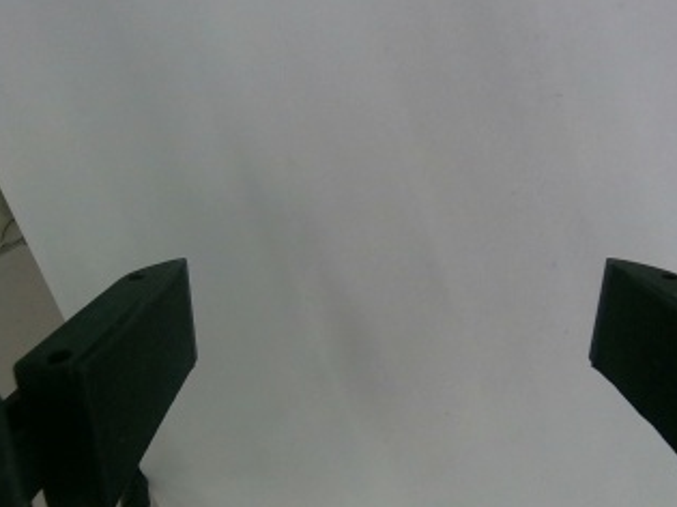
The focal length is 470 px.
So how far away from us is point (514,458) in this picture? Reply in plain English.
Point (514,458) is at a depth of 25.1 cm.
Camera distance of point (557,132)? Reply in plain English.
Relative to the camera, point (557,132) sits at a depth of 22.6 cm.
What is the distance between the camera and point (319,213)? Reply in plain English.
Point (319,213) sits 23.1 cm from the camera.
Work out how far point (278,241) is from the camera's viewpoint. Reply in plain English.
The estimated depth of point (278,241) from the camera is 23.3 cm.
